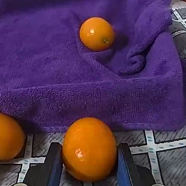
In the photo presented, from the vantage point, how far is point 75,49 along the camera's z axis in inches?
7.99

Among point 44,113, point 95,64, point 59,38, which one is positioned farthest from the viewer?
point 59,38

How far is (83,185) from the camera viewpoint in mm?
116

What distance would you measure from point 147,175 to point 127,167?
10mm

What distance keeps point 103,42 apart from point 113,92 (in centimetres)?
7.4

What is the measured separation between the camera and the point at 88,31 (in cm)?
18.2

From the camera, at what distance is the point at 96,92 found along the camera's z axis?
12.4 cm

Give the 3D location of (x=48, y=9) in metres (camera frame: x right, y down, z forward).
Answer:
(-0.062, -0.117, 0.274)

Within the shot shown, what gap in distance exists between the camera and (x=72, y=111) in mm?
131

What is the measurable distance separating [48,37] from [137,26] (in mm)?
101

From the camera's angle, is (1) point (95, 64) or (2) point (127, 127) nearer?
(2) point (127, 127)

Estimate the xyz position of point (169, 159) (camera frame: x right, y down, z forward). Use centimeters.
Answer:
(4.8, 4.2, 12.2)

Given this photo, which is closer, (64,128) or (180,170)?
(180,170)

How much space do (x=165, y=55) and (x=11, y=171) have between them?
131 millimetres

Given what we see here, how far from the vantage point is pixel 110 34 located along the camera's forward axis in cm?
18.3

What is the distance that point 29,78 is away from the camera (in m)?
0.18

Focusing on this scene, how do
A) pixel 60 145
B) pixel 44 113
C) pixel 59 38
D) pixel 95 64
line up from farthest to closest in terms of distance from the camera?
pixel 59 38 → pixel 95 64 → pixel 44 113 → pixel 60 145

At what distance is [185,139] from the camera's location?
0.13 m

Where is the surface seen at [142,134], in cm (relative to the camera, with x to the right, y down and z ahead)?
(3.3, 2.8, 13.7)

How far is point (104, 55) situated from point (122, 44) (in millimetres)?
27

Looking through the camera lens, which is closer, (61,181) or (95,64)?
(61,181)

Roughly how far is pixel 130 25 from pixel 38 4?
144mm

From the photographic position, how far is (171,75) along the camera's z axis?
12.3cm
